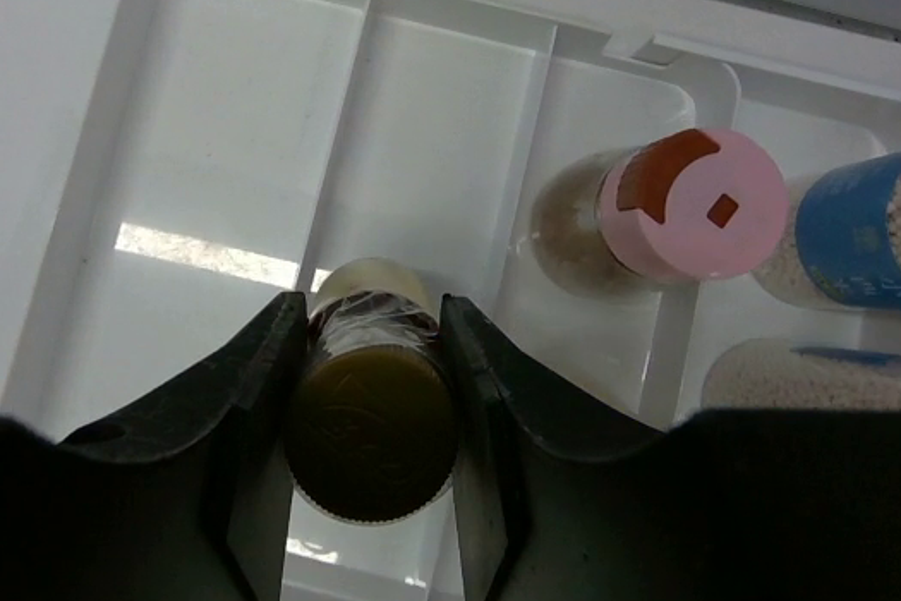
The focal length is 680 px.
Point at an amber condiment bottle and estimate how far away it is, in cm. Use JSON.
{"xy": [369, 404], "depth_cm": 10.4}
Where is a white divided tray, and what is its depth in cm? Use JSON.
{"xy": [0, 146], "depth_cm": 31.2}
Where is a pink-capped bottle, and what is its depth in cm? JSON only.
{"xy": [687, 206], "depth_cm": 20.2}
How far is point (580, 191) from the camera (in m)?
0.283
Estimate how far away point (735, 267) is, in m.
0.200
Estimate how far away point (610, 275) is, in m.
0.288
